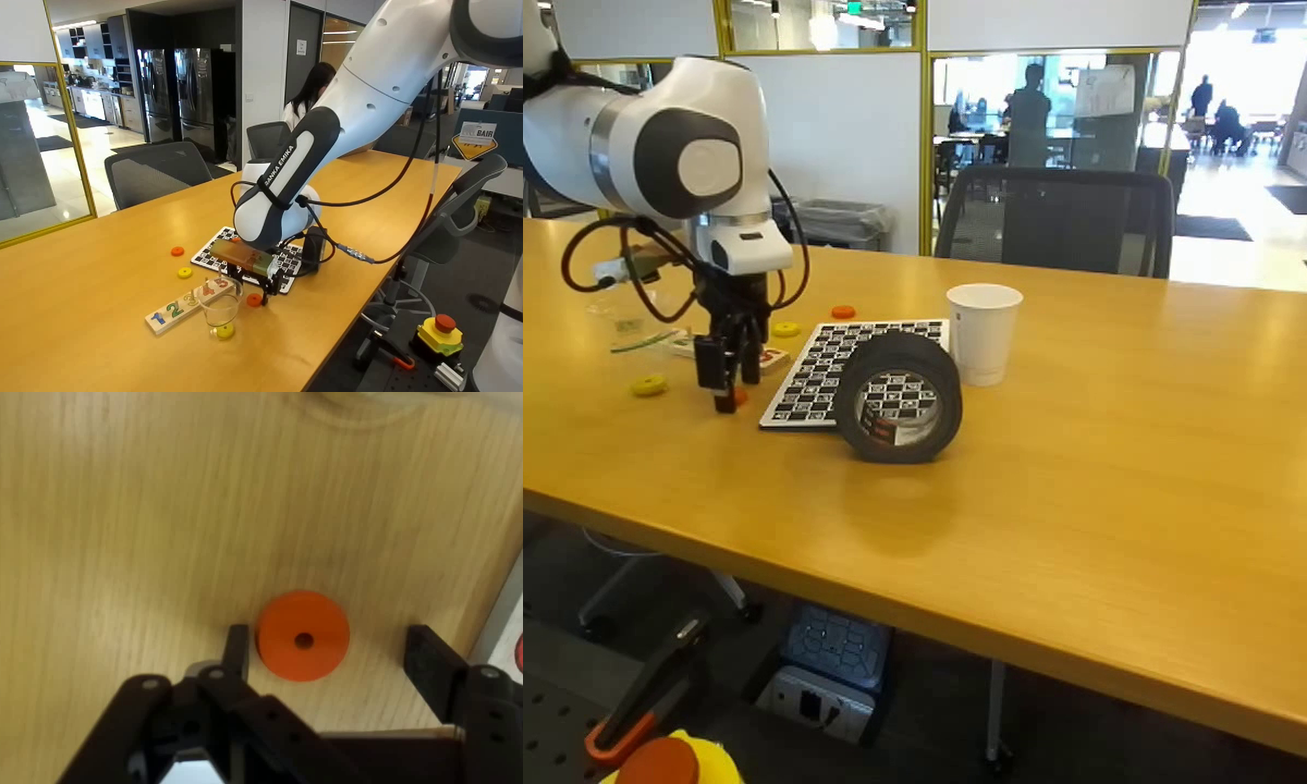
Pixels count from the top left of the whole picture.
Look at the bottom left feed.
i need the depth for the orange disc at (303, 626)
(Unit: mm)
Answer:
Its depth is about 152 millimeters.
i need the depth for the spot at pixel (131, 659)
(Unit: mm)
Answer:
Its depth is about 161 millimeters.
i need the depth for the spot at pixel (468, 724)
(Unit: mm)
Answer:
Its depth is about 91 millimeters.
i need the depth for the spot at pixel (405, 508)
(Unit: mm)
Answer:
Its depth is about 151 millimeters.
